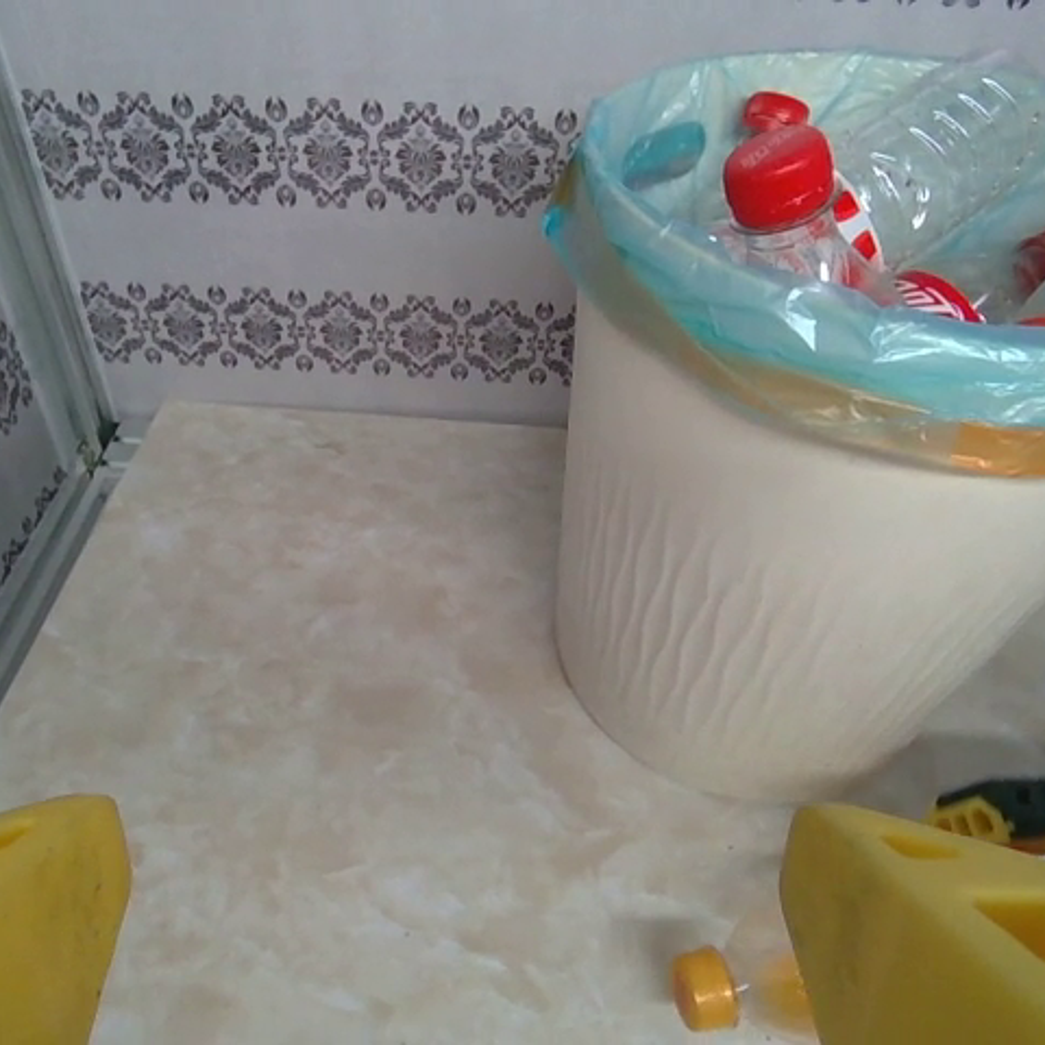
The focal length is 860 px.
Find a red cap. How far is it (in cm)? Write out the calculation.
Location: (780, 179)
Edges: (727, 196), (832, 161)
Size in the image = sqrt((832 - 727)^2 + (196 - 161)^2) = 111 px
Real size: about 3.0 cm
Distance from the camera = focal length * real size / size in the image = 860 * 3.0 / 111 = 23.2 cm
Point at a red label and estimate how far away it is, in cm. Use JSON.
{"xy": [926, 292], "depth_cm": 36.6}
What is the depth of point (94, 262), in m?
0.612
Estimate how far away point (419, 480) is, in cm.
63.6
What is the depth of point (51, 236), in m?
0.592
